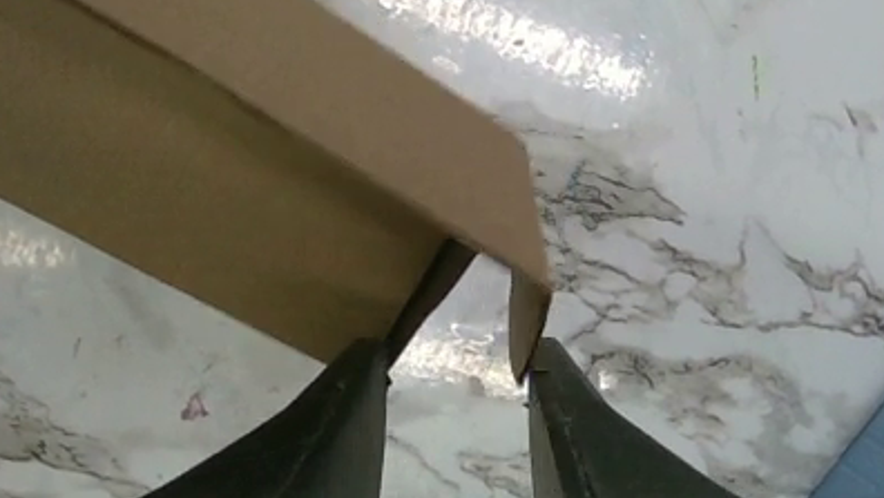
If someone looks at this photo as it is, which side, left or right, should they search for the cardboard at pixel [213, 150]?
left
Splitting the image down the middle and listing items per half, on which half's list, right or left, does the cardboard at pixel [213, 150] not appear?
right
